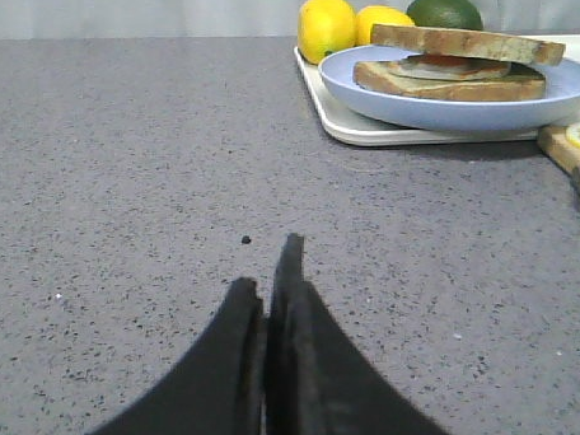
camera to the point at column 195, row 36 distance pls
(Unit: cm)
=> Around 76 cm
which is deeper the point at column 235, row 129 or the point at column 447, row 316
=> The point at column 235, row 129
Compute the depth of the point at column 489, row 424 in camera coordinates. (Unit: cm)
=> Around 25 cm
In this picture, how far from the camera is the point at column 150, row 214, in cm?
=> Around 39 cm
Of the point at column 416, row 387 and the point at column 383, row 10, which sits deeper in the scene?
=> The point at column 383, row 10
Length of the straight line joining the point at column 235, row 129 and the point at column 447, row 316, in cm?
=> Around 26 cm
